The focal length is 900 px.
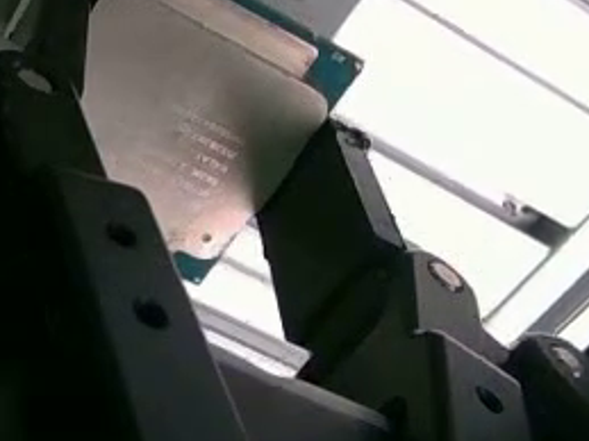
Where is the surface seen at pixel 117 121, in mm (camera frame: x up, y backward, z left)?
(16, -140, 28)

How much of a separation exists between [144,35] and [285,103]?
0.03 m

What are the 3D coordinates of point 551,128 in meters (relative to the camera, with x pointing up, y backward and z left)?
(0.027, -0.267, -0.071)

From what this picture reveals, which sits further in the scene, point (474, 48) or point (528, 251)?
point (528, 251)

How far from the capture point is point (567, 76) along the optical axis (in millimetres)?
259

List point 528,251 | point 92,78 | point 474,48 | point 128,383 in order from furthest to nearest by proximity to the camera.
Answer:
point 528,251
point 474,48
point 92,78
point 128,383

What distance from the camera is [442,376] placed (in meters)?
0.10

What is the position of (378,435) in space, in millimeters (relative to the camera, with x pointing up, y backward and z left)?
(-21, -95, -8)

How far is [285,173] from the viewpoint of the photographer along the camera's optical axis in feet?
0.50

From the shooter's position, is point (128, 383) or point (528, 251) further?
point (528, 251)

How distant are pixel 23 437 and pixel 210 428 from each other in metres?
0.01

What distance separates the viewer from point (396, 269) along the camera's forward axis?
0.13m

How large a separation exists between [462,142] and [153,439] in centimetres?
21.2

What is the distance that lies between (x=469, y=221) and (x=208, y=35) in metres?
0.16

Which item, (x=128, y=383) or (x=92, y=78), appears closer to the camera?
(x=128, y=383)

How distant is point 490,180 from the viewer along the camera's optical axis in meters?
0.27

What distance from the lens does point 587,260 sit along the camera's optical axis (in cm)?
29.5

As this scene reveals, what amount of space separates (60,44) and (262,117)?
0.125ft

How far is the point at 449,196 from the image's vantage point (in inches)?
10.84

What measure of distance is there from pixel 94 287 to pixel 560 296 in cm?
24.8

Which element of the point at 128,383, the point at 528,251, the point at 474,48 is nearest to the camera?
the point at 128,383

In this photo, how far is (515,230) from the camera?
28.6 centimetres

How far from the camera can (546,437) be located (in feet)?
0.37
